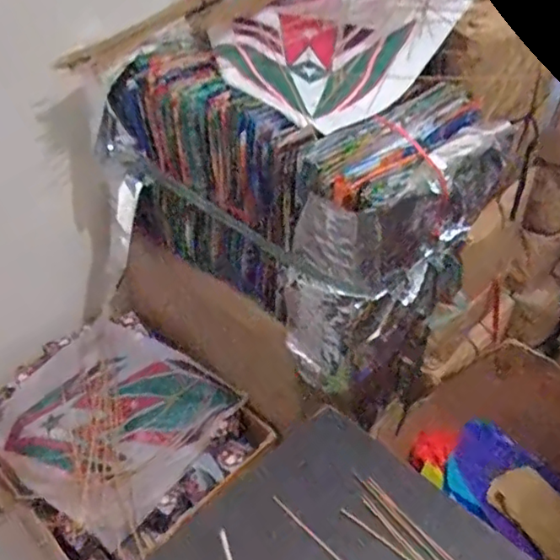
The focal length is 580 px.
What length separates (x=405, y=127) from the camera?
34.14 inches

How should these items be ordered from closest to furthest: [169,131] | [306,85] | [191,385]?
[306,85]
[169,131]
[191,385]

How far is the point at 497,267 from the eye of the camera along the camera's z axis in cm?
136.5

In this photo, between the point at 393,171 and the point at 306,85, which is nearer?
the point at 393,171

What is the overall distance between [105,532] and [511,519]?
0.87 m

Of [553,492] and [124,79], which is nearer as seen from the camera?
[124,79]

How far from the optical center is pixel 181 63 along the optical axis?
99.0 centimetres

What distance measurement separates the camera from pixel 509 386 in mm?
1466

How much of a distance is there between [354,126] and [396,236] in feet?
0.56

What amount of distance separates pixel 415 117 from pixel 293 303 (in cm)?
35.0

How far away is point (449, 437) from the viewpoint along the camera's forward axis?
145.9 centimetres

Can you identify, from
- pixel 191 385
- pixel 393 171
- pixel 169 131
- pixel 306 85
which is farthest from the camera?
pixel 191 385

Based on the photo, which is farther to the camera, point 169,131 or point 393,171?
point 169,131

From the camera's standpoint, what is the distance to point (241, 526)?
80.3 centimetres

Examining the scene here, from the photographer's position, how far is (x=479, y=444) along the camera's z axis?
1.43m

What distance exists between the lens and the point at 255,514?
0.81m

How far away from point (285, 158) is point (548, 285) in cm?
122.5

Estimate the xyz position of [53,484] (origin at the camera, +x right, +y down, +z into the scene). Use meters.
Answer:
(-0.432, 0.391, 1.107)

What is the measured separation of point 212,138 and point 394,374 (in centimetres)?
61.8

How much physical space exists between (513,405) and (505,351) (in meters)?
0.14

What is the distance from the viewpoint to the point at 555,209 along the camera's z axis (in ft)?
4.94

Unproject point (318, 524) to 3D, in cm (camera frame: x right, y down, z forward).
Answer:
(5.1, 32.5, 77.1)

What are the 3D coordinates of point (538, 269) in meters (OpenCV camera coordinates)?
(0.756, -0.031, 1.694)
